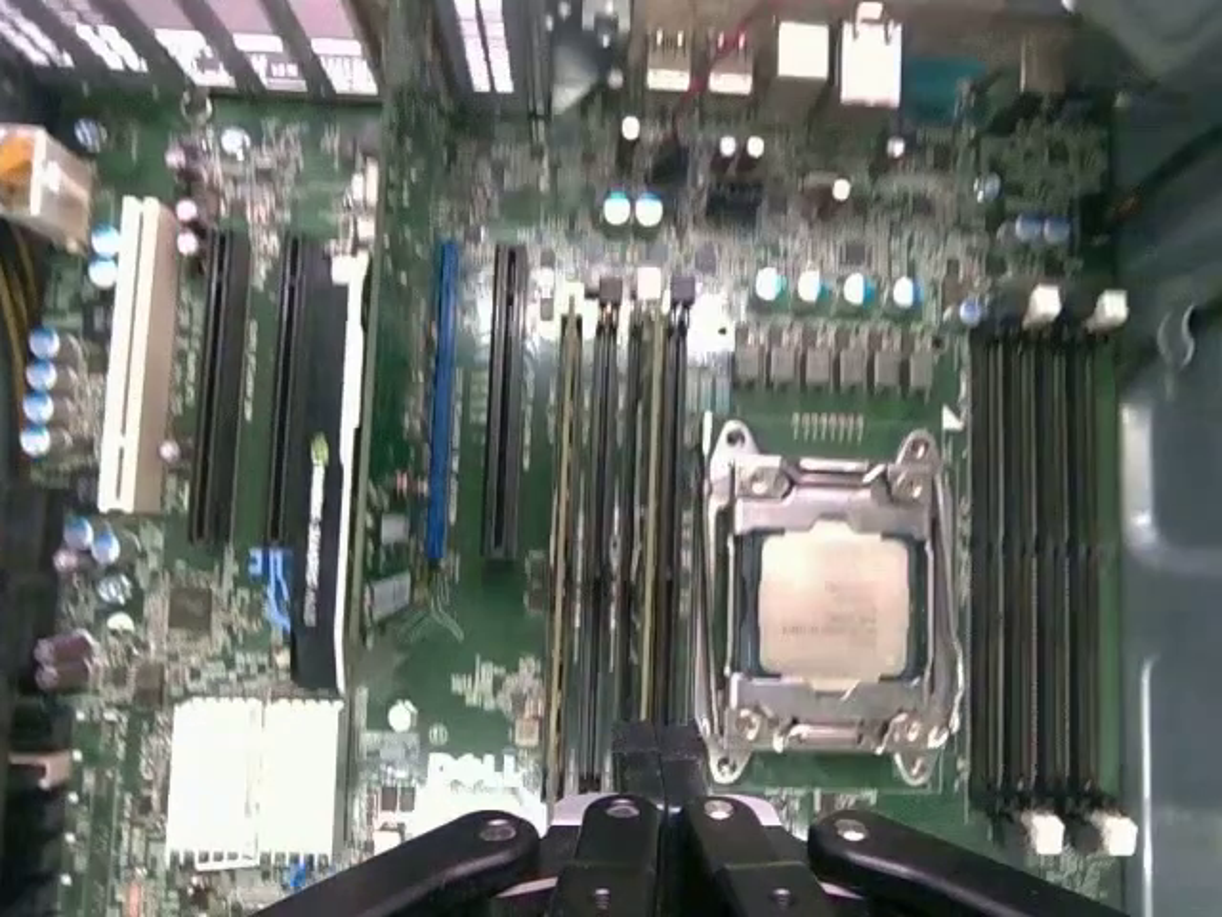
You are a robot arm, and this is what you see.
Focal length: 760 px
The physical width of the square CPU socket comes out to 4.4 cm.
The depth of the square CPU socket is 21.4 cm.
